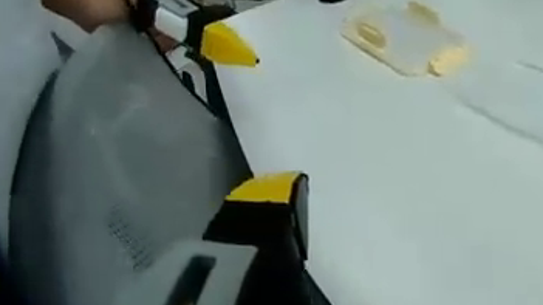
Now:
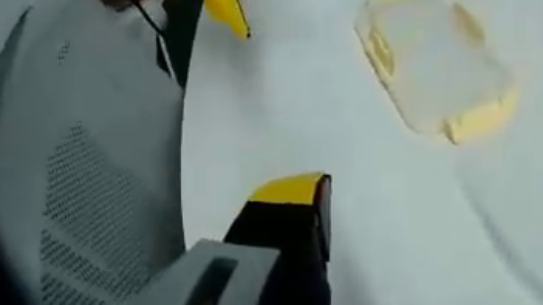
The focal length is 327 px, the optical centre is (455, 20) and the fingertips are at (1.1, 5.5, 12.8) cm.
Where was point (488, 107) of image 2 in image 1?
[454, 49]
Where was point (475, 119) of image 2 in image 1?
[449, 58]
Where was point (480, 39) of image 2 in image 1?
[435, 20]
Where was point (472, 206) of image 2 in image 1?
[465, 105]
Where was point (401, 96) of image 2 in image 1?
[393, 60]
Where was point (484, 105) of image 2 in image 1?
[452, 50]
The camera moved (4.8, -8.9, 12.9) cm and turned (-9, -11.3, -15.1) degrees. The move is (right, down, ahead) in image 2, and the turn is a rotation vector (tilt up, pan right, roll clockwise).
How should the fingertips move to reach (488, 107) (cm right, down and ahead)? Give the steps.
In image 1: (454, 49)
Lens distortion: small
With the camera's turn undone = (454, 49) rotated by (9, 11.3, 15.1) degrees = (518, 5)
Parallax in y = 5 − 107 = -102 px
Pixels from centre = 5 − 20 = -15 px
Depth = (focal length × move down − pixels from centre × move ahead) / parallax = (327 × (-8.9) − (-15) × 12.9) / (-102) = (-2910.3 − (-193.5)) / (-102) = -2716.8 / (-102) = 26.6 cm
Right of the camera ≈ 2.8 cm
Down from the camera ≈ 7.3 cm
From the fingertips = (right, down, depth) − fingertips = (2.8, 7.3, 26.6) − (1.1, 5.5, 12.8) = (1.7, 1.8, 13.8) cm
Would closing now pinch that exact spot? no
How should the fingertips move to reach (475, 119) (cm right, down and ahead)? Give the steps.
In image 1: (449, 58)
Lens distortion: small
With the camera's turn undone = (449, 58) rotated by (9, 11.3, 15.1) degrees = (510, 13)
Parallax in y = 13 − 119 = -106 px
Pixels from centre = 13 − 20 = -7 px
Depth = (focal length × move down − pixels from centre × move ahead) / parallax = (327 × (-8.9) − (-7) × 12.9) / (-106) = (-2910.3 − (-90.3)) / (-106) = -2820 / (-106) = 26.6 cm
Right of the camera ≈ 1.7 cm
Down from the camera ≈ 8.3 cm
From the fingertips = (right, down, depth) − fingertips = (1.7, 8.3, 26.6) − (1.1, 5.5, 12.8) = (0.6, 2.8, 13.8) cm
Would closing now pinch that exact spot? no
